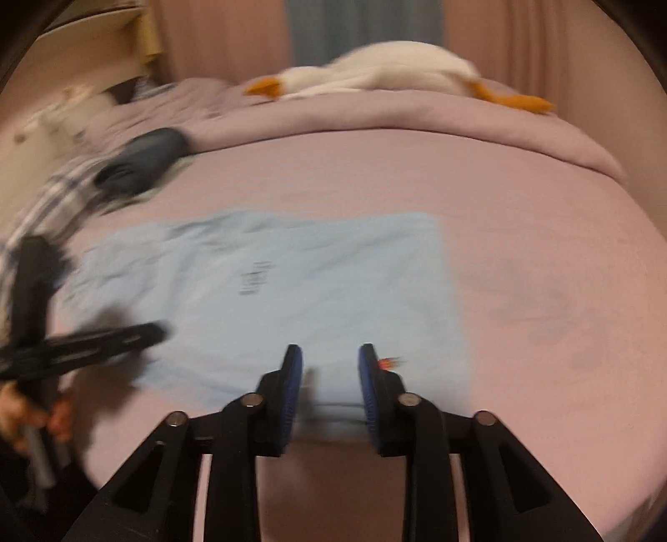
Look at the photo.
- What's the straight distance from the surface at column 280, row 350 over to the pink sheet near column 542, row 259 in millimeters?
- It's about 249 mm.
- What's the straight distance from the goose plush near column 387, row 75 over to the surface at column 196, row 388 in millimeters?
- It's about 720 mm.
- What's the straight distance from the surface at column 151, row 173 over to the surface at column 365, row 120 in millimeters?
- It's about 453 mm.
- What's the straight distance from the surface at column 384, row 302 over to the surface at column 154, row 424 in millimeters?
- It's about 193 mm.
- Which is closer to the camera if you compare the pink sheet near column 542, row 259 and the goose plush near column 387, row 75?
- The pink sheet is nearer.
- Is the surface at column 151, row 173 or the surface at column 154, row 424 the nearer one?
- It's the surface at column 154, row 424.
